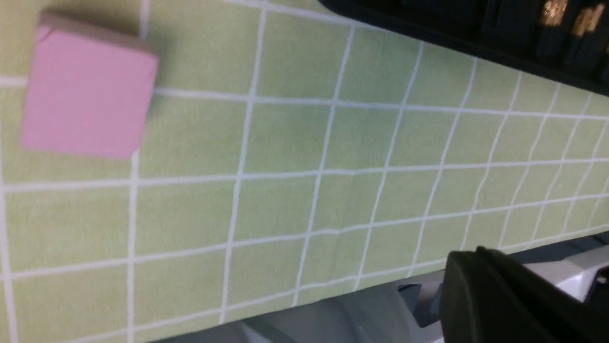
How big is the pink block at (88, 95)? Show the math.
Physical size ≈ 4.6 cm
Edge pixels: (78, 154), (101, 27)
Apparent size = √((101 - 78)² + (154 - 27)²) = 129 px
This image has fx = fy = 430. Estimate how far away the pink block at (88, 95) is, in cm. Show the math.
Distance from the camera = focal length · physical size / apparent size = 430 · 4.6 / 129 = 15.3 cm
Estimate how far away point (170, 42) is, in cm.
17.6
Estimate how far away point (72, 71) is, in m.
0.143
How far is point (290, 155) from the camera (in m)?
0.228
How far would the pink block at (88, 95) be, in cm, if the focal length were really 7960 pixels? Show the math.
Distance from the camera = focal length · physical size / apparent size = 7960 · 4.6 / 129 = 283.8 cm
